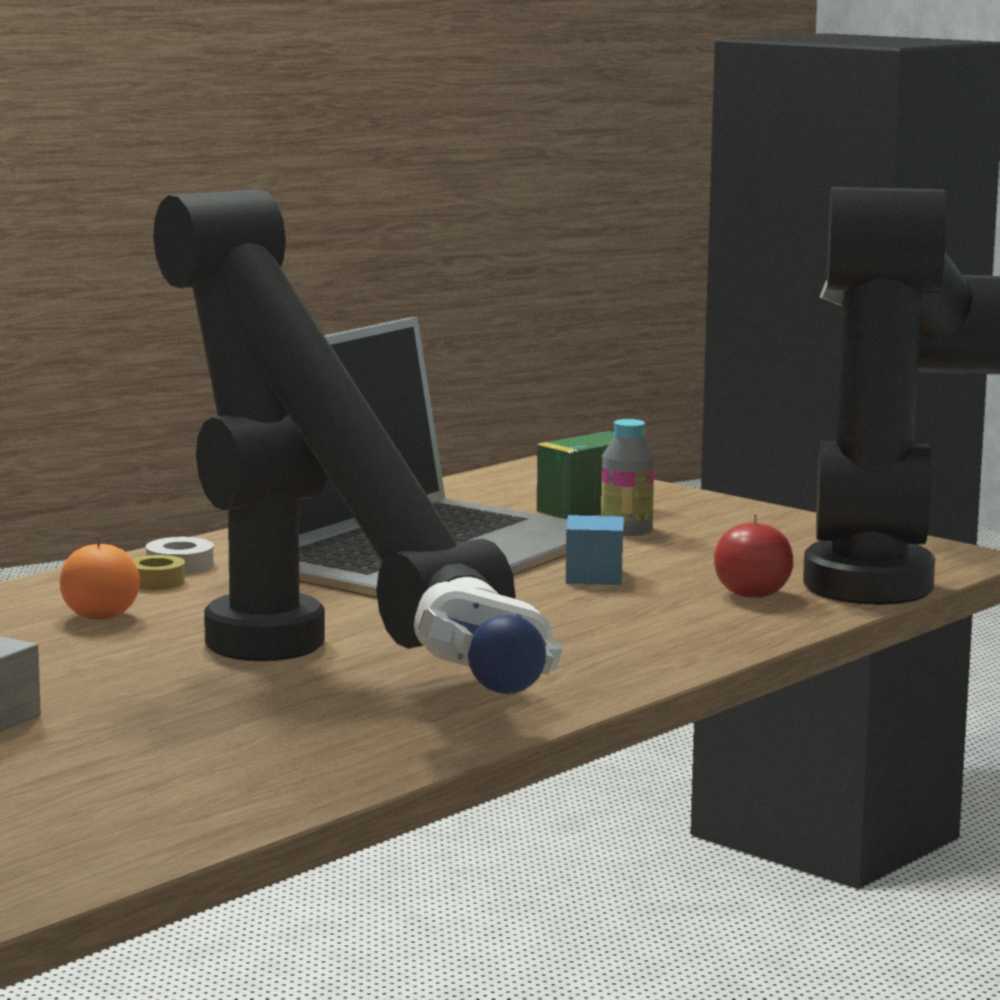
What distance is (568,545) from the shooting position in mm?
2225

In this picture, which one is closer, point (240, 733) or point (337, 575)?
point (240, 733)

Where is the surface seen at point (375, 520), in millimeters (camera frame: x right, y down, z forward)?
(-100, 16, 1930)

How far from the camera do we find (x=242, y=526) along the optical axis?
198.8cm

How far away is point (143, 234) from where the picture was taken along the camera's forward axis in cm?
530.3

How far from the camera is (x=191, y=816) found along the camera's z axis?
5.414ft

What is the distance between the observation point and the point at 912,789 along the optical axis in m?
3.66

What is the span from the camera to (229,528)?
2.00m

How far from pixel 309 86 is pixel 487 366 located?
2.707 ft

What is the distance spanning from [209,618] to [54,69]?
335.2 centimetres

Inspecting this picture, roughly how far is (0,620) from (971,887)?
6.410ft

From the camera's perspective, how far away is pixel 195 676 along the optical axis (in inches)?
76.85

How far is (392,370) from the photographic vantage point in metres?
2.45

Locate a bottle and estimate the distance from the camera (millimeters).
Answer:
(629, 478), 2394 millimeters

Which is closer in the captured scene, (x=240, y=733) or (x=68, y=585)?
(x=240, y=733)

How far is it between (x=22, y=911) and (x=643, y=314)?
4627mm

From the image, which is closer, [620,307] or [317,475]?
[317,475]

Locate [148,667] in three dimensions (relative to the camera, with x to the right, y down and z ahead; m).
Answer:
(-0.287, 0.137, 1.974)
